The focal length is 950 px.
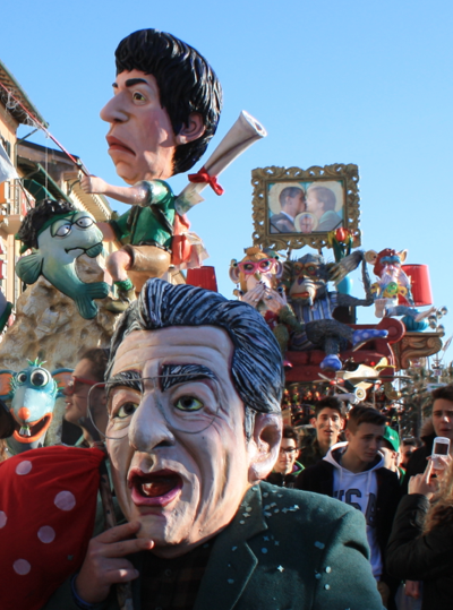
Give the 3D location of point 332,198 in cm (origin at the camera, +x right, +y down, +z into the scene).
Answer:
(288, -289, 2591)

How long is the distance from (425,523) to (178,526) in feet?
6.67

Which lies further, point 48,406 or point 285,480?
point 285,480

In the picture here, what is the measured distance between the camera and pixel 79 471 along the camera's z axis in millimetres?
1988

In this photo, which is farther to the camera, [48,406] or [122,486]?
[48,406]

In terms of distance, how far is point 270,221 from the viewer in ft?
85.5

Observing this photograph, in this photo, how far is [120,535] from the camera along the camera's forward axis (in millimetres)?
1888

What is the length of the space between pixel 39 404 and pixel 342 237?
1833cm

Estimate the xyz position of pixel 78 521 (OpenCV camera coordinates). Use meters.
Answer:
(-0.30, 0.45, 1.95)

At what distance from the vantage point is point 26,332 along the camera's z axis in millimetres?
4732

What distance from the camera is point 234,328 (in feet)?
6.85

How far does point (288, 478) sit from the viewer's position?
20.1ft

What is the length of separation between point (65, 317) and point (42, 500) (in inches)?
112

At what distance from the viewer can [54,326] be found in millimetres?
4712

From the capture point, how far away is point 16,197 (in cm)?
2554

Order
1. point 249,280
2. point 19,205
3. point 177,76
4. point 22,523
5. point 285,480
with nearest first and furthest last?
point 22,523
point 177,76
point 285,480
point 249,280
point 19,205

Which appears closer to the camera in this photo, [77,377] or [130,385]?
[130,385]

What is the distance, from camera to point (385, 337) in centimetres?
1866

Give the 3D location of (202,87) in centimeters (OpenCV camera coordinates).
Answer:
(-11, -96, 422)

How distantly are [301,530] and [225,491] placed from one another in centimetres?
18

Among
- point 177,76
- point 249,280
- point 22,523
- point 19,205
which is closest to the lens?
point 22,523

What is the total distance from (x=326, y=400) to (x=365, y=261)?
50.3 feet

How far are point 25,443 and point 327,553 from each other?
2.66m
